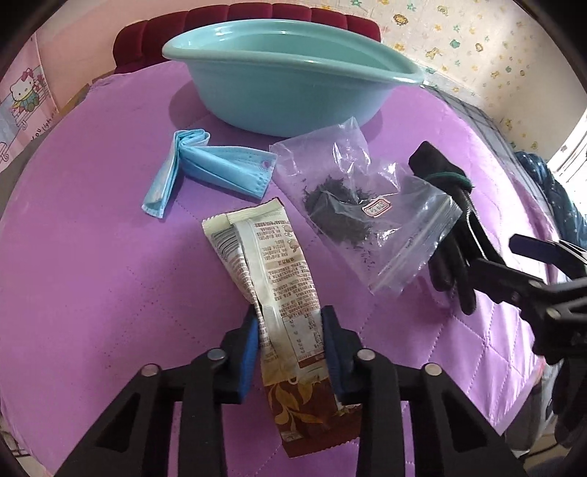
closest to cam between point x=320, y=206 and point x=210, y=354? point x=210, y=354
what depth is point x=366, y=188 at 14.7 cm
How far from the camera would you say point x=408, y=88 is? 31.0 cm
Which is at a greater distance from the camera, point x=129, y=163 or point x=278, y=228? point x=129, y=163
How far from the camera would you say point x=358, y=111 is? 15.3 cm
